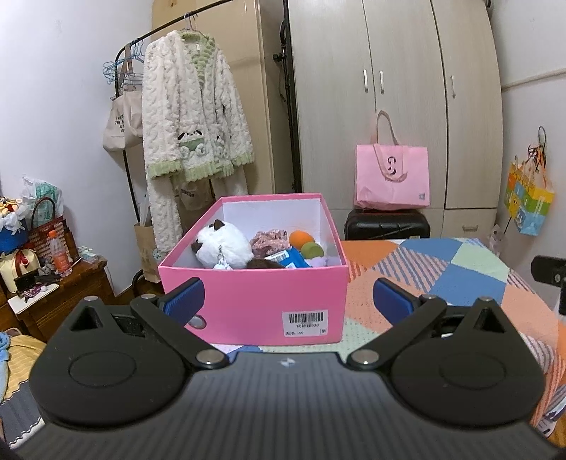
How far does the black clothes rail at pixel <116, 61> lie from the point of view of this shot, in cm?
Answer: Somewhere near 103 centimeters.
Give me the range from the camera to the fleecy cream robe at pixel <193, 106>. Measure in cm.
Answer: Roughly 91 centimeters.
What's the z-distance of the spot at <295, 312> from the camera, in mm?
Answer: Somewhere near 266 millimeters.
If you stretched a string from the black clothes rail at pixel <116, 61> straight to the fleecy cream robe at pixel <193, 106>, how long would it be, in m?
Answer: roughly 0.73 meters
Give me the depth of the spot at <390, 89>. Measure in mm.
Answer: Somewhere near 990 millimeters.
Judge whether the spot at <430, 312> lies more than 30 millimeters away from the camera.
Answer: Yes
